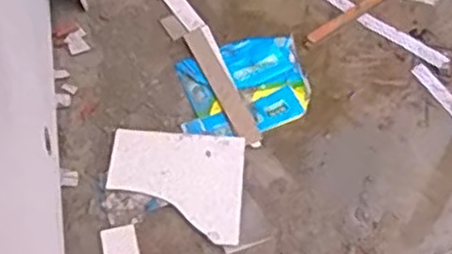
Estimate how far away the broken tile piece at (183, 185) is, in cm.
166.3
